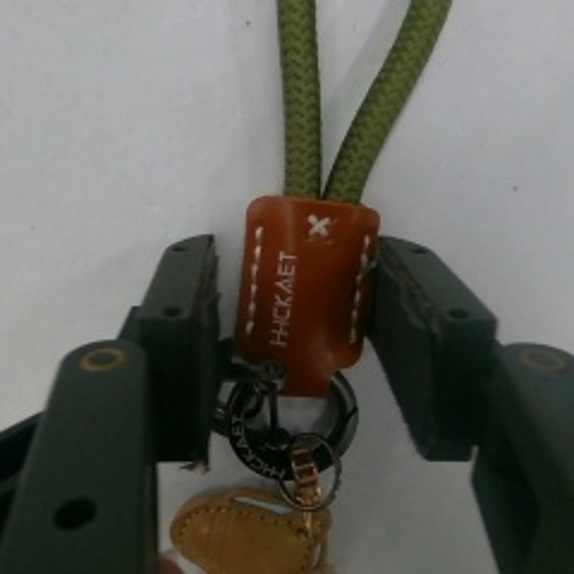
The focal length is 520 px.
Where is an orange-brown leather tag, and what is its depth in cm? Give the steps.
Pixel: (309, 237)
Opposite edges: (294, 395), (315, 200)
Apparent span = √((315 − 294)² + (395 − 200)²) = 196 px
Actual span ≈ 3.5 cm
Depth = focal length × actual span ÷ apparent span = 520 × 3.5 ÷ 196 = 9.3 cm
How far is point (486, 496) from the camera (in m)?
0.074
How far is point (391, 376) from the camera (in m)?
0.090
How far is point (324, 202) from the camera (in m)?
0.087
